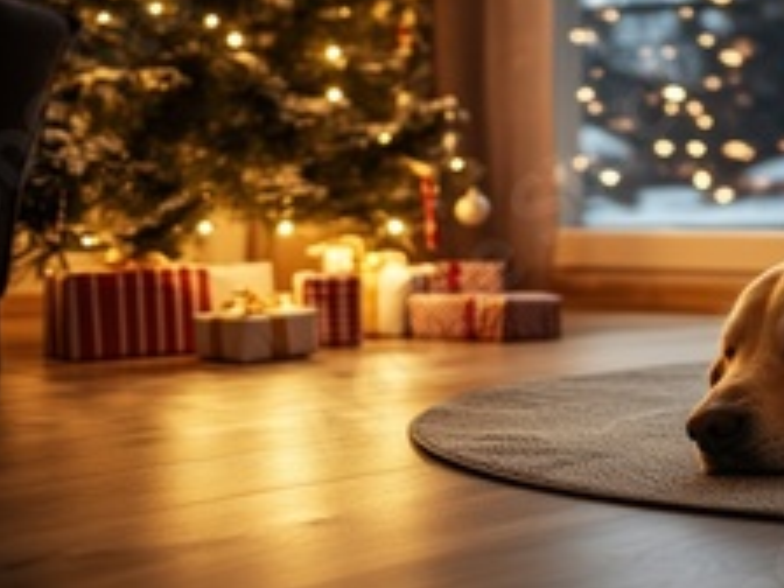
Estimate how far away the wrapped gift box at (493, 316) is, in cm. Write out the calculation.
Endpoints: (407, 316), (560, 316)
Physical size: about 34.5 cm
Size in pixels = 560 - 407 = 153 px
Focal length: about 1780 px
Depth = focal length * physical size / size in pixels = 1780 * 34.5 / 153 = 401.4 cm
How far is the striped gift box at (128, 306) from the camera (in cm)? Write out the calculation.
Endpoints: (45, 313), (211, 308)
Physical size: about 34.5 cm
Size in pixels = sqrt((211 - 45)^2 + (313 - 308)^2) = 166 px
Depth = focal length * physical size / size in pixels = 1780 * 34.5 / 166 = 369.9 cm
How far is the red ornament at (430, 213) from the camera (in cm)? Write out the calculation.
Endpoints: (429, 173), (430, 253)
Physical size: about 20.7 cm
Size in pixels = sqrt((430 - 429)^2 + (253 - 173)^2) = 80 px
Depth = focal length * physical size / size in pixels = 1780 * 20.7 / 80 = 460.6 cm
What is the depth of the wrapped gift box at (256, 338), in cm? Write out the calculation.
Endpoints: (196, 340), (318, 332)
Physical size: about 24.8 cm
Size in pixels = sqrt((318 - 196)^2 + (340 - 332)^2) = 122 px
Depth = focal length * physical size / size in pixels = 1780 * 24.8 / 122 = 361.8 cm
